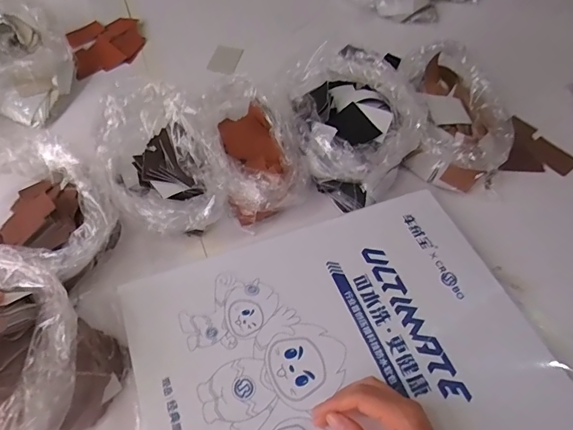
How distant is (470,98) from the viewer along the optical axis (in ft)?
2.072

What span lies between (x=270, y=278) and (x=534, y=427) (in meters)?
0.297

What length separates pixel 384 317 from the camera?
1.525ft

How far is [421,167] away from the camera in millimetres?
595

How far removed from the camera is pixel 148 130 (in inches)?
25.50

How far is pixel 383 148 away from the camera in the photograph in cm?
53.1

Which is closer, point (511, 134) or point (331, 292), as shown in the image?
point (331, 292)

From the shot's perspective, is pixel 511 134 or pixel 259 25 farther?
pixel 259 25

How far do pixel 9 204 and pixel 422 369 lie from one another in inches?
21.62

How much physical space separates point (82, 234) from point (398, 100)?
42.2 cm

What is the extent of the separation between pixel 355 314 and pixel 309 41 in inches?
18.15

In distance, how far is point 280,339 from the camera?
45.0 centimetres

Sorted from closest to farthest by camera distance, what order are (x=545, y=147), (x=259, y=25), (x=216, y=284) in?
(x=216, y=284), (x=545, y=147), (x=259, y=25)

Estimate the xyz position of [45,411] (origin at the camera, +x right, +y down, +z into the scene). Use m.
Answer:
(-0.203, 0.166, 0.358)

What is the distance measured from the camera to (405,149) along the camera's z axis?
1.749 feet

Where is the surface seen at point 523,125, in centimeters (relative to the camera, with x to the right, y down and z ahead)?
(36.0, -13.5, 64.4)

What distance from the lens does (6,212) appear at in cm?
55.9

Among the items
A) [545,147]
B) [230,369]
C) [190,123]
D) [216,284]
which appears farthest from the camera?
[545,147]

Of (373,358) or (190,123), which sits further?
(190,123)

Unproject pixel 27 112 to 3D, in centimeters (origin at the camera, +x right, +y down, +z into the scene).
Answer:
(-40.0, -15.8, 65.4)

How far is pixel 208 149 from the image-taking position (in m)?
0.527

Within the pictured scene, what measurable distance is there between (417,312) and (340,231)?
13.2 centimetres

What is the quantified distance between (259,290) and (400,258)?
0.560 ft
